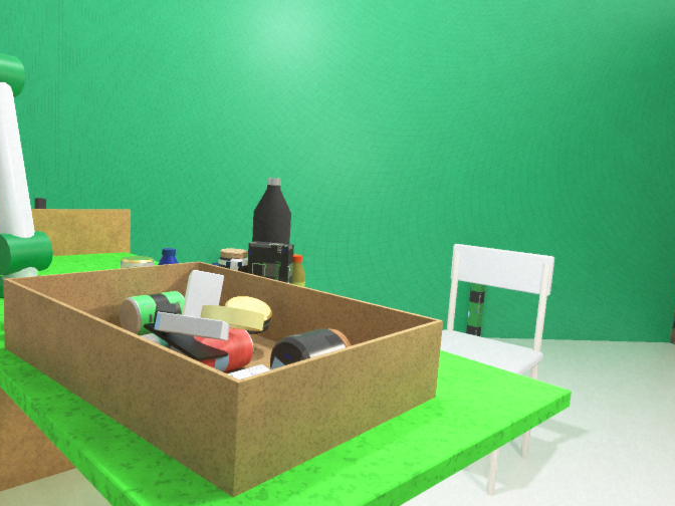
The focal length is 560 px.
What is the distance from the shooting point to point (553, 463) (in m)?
2.353

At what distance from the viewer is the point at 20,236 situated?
1272 millimetres

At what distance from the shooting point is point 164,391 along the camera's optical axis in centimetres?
62.6

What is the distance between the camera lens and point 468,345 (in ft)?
7.623

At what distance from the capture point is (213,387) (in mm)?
567

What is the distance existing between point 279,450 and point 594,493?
6.467 ft

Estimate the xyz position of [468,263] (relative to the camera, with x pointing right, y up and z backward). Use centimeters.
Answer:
(56.8, -4.6, -246.7)

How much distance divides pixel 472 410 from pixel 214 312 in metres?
0.401

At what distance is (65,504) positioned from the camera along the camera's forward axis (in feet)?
5.886

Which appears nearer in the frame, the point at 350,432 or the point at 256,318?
the point at 350,432

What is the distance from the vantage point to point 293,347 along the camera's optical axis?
0.798 m

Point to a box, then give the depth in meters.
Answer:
(202, 292), 0.943 meters

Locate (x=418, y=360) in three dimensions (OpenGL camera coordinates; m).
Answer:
(0.115, -0.154, -0.808)

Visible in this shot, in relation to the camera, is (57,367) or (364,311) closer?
(57,367)

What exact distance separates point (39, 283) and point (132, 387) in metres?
0.408

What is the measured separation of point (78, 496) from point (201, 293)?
1.330 meters

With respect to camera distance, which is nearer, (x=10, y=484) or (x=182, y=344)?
(x=182, y=344)

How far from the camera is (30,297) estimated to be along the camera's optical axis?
849 millimetres

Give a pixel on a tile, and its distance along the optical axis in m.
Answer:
(188, 344), 0.796 m
